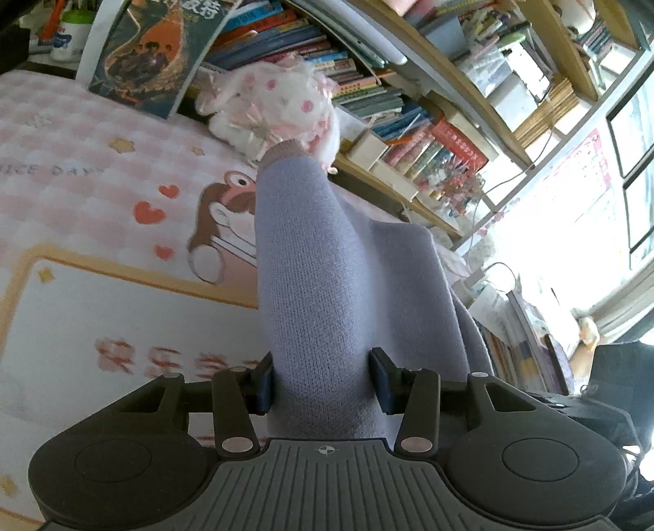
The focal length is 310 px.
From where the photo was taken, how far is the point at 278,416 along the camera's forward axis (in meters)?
0.112

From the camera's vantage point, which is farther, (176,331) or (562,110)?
(562,110)

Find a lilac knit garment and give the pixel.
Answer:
(310, 262)

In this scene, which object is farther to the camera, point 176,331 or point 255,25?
point 255,25

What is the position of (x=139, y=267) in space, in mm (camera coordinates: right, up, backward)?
(-151, 11, -211)

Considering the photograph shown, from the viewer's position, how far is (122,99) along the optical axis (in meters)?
0.315

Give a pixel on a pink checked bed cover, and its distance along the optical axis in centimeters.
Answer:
[82, 163], 22.6 centimeters

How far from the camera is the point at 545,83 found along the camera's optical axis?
419mm

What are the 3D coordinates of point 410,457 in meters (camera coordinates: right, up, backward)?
(0.018, -0.038, -0.056)

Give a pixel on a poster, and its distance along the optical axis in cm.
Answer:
(155, 52), 28.9 cm

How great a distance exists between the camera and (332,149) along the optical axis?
0.446m

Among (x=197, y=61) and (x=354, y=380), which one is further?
(x=197, y=61)

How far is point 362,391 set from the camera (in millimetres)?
117

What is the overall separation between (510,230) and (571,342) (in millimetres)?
1723

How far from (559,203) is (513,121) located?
91.5 cm

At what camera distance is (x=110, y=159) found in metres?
0.256

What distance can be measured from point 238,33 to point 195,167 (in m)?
0.282

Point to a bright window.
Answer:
(572, 229)

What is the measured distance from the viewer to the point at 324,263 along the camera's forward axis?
129 mm

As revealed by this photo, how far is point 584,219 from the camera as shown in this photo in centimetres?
121.5

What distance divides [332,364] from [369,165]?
0.552m
